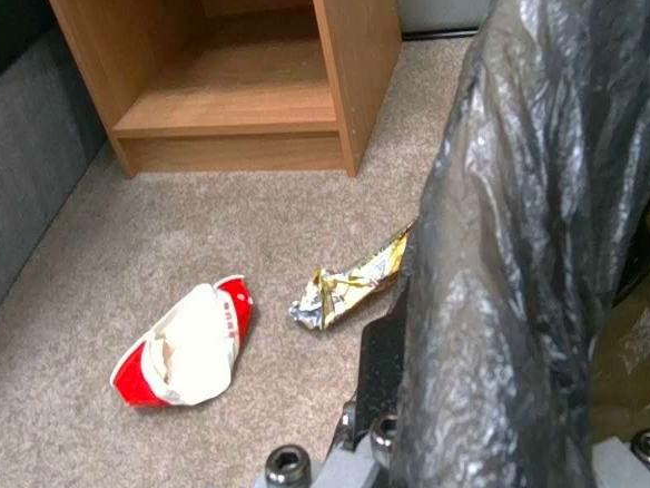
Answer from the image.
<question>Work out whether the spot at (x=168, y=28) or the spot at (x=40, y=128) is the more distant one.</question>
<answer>spot at (x=168, y=28)</answer>
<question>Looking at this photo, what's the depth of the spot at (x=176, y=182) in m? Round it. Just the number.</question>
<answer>0.79</answer>
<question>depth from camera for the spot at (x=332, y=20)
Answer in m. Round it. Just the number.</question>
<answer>0.64</answer>
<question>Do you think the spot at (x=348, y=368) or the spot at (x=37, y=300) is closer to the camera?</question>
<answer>spot at (x=348, y=368)</answer>
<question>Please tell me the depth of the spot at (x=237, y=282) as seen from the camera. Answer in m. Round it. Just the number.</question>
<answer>0.62</answer>
